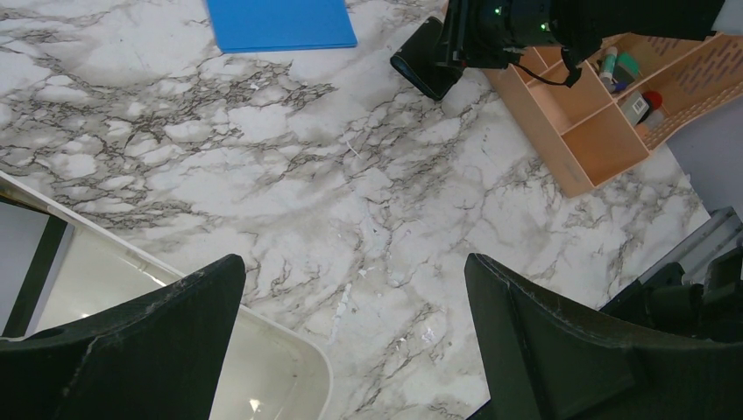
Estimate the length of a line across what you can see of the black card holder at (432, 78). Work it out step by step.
Actual size ≈ 8.0 cm
Opposite edges: (410, 38), (457, 80)
Size in pixels = √((457 - 410)² + (80 - 38)²) = 63 px
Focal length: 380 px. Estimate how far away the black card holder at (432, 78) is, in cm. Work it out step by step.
Distance from the camera = focal length · actual size / size in pixels = 380 · 8.0 / 63 = 48.3 cm
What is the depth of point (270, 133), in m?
0.385
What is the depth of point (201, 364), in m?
0.109
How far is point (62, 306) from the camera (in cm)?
28.0
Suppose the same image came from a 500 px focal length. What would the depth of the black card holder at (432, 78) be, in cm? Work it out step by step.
Distance from the camera = focal length · actual size / size in pixels = 500 · 8.0 / 63 = 63.5 cm
